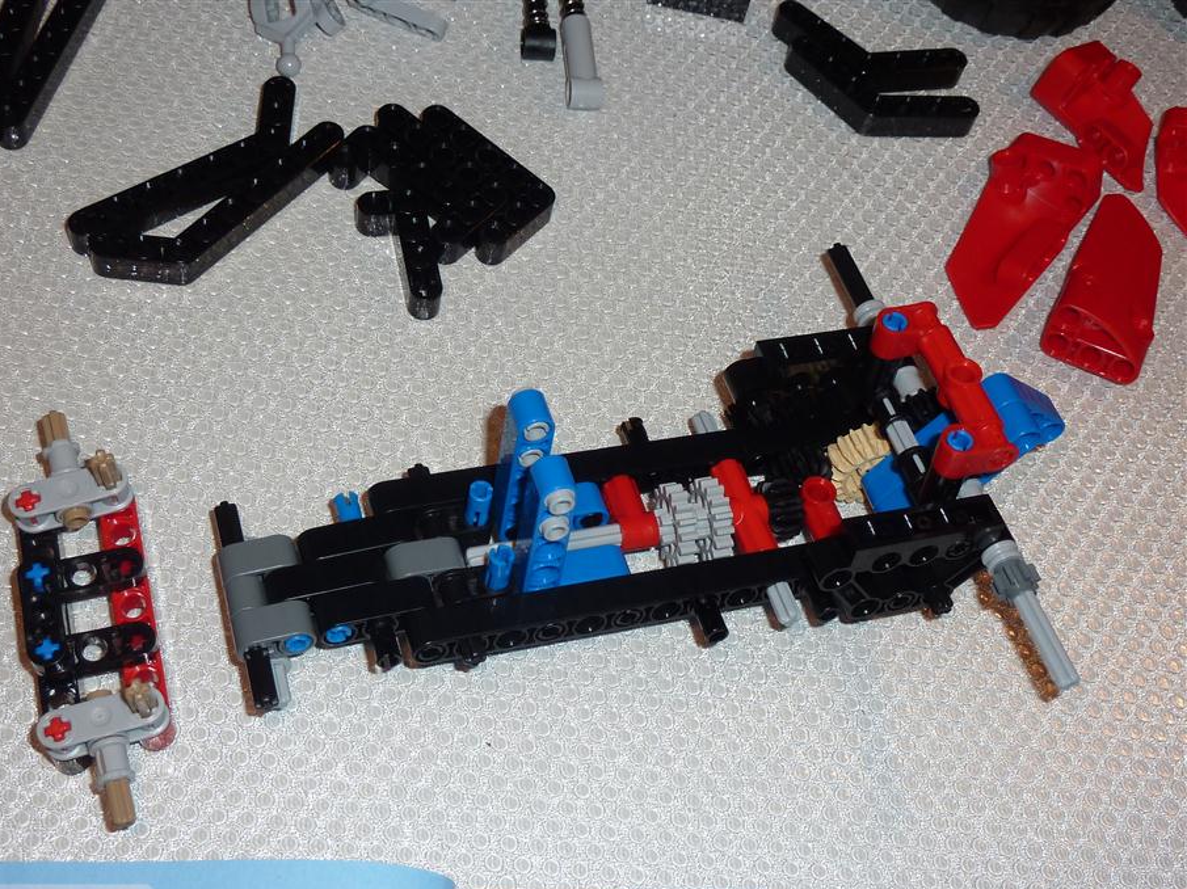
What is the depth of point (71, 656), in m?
0.30
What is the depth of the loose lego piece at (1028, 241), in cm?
39.0
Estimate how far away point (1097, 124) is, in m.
0.40
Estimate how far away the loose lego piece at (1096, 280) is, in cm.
38.8
